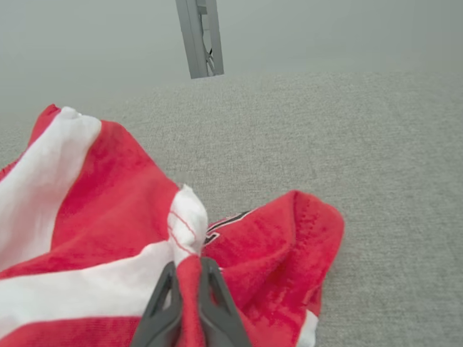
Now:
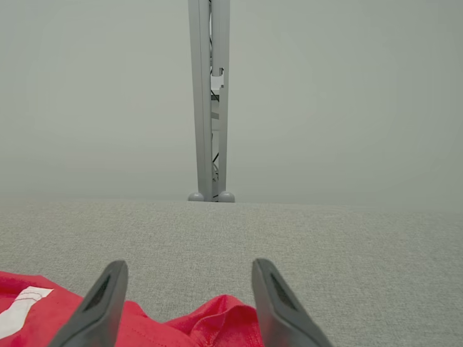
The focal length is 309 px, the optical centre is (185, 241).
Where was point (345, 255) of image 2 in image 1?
[378, 94]
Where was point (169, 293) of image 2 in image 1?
hidden
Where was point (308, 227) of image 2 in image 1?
[325, 75]
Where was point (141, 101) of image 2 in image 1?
out of view
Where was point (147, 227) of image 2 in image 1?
[121, 109]
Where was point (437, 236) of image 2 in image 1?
out of view
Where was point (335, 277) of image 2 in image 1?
[367, 119]
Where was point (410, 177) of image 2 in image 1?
[449, 24]
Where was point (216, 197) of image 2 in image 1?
hidden
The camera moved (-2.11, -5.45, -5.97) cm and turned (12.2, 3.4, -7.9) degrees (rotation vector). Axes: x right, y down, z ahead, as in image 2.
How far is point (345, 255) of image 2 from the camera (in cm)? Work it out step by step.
Same point in image 1: (378, 94)
Lens distortion: small
Without the rotation = (378, 94) rotated by (-12.2, -3.4, 7.9) degrees = (354, 195)
Shift in y = 195 - 255 = -60 px
Pixels from centre = 195 - 241 = -46 px
Depth = (focal length · move down - pixels from centre · move ahead) / shift = (309 · (-5.45) - (-46) · (-5.97)) / (-60) = (-1684.05 - 274.62) / (-60) = -1958.67 / (-60) = 32.6 cm
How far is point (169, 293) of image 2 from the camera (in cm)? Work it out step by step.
Same point in image 1: hidden, so can't triangulate
Depth by eye ≈ 27.7 cm
